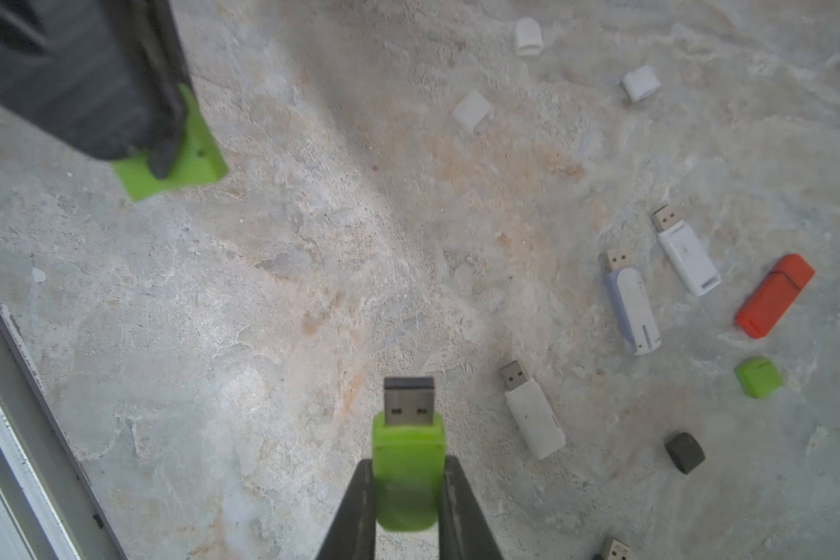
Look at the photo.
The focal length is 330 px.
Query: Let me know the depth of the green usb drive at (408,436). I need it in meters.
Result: Approx. 0.082 m.
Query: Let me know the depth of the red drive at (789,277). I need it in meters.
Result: Approx. 0.205 m.
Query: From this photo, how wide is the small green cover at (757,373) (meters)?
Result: Approx. 0.022 m.
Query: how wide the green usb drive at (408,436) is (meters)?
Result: Approx. 0.018 m.
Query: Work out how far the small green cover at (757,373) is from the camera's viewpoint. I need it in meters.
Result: Approx. 0.199 m.
